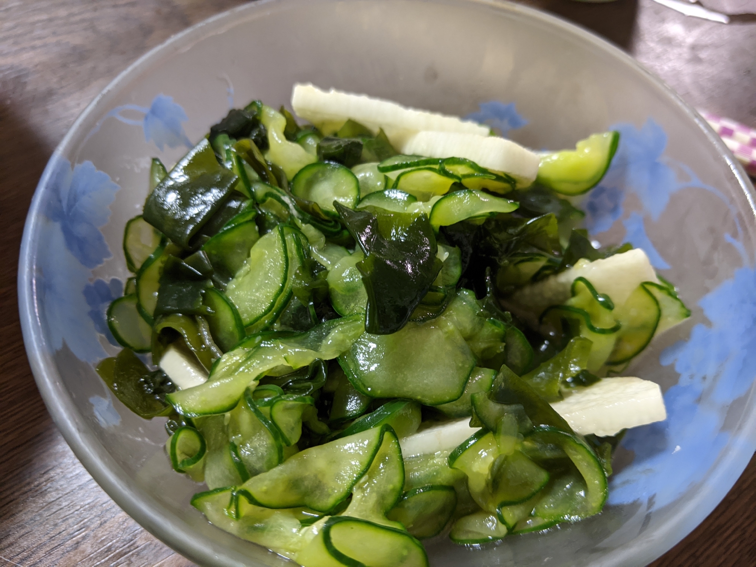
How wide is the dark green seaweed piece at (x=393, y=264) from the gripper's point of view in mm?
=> 28 millimetres
